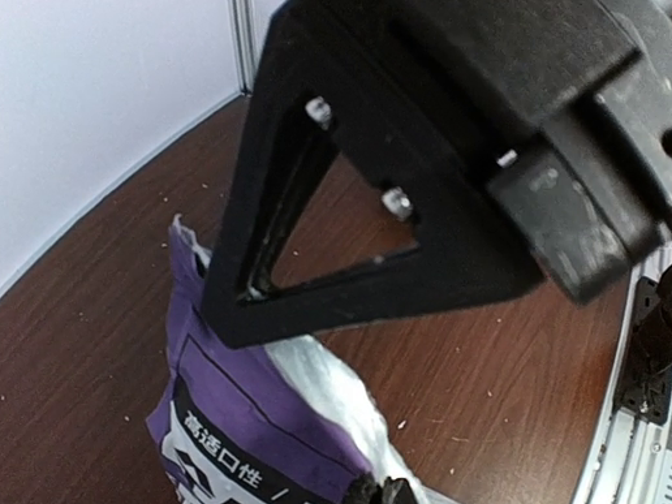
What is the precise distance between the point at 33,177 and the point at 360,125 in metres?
0.612

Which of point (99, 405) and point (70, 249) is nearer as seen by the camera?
point (99, 405)

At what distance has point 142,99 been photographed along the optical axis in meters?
0.619

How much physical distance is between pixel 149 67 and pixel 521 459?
0.713 meters

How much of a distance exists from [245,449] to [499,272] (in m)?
0.110

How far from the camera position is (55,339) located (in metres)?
0.444

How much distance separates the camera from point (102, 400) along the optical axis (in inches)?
15.70

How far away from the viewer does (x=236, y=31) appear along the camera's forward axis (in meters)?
0.712

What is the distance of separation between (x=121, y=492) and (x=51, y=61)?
0.514 meters

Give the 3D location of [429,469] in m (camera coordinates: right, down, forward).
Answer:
(0.081, 0.196, 0.355)

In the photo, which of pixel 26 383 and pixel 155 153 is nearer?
pixel 26 383

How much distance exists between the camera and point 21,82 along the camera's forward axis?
1.424ft

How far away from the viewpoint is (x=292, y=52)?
0.071 meters

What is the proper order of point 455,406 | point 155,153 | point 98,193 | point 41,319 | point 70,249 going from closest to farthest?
point 455,406, point 41,319, point 70,249, point 98,193, point 155,153

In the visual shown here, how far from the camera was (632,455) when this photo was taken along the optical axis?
1.110ft

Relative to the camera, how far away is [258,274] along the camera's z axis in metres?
0.107

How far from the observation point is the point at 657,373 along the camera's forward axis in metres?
0.382

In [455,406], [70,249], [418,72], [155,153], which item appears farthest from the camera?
[155,153]

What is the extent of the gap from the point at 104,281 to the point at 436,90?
534mm

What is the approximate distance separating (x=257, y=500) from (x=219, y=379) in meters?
0.049

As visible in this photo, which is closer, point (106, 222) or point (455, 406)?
point (455, 406)

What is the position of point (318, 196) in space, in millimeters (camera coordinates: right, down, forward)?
(-24, -74, 580)

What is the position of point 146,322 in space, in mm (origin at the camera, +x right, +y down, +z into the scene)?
(-214, 77, 460)
